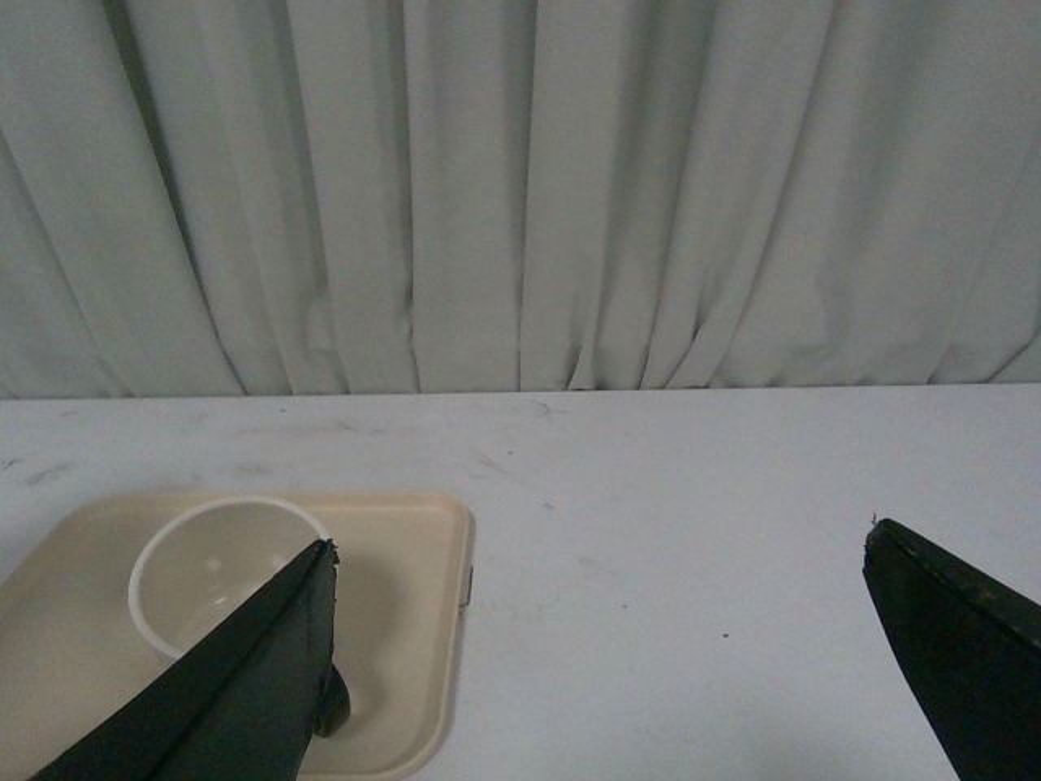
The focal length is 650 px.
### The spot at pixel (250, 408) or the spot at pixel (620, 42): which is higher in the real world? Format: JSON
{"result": "spot at pixel (620, 42)"}

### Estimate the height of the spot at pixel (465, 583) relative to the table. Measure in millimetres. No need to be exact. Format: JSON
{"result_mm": 0}

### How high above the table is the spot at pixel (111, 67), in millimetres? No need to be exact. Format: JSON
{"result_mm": 306}

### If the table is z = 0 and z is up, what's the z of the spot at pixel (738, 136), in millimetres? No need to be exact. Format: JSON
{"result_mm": 255}

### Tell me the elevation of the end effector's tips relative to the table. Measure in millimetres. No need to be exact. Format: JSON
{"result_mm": 261}

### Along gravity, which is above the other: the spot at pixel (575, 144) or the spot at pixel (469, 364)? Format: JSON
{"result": "spot at pixel (575, 144)"}

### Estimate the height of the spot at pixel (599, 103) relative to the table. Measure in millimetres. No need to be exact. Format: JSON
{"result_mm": 278}

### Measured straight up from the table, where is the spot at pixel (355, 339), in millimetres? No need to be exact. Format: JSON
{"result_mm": 73}

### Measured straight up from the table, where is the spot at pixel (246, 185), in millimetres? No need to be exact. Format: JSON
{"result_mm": 223}

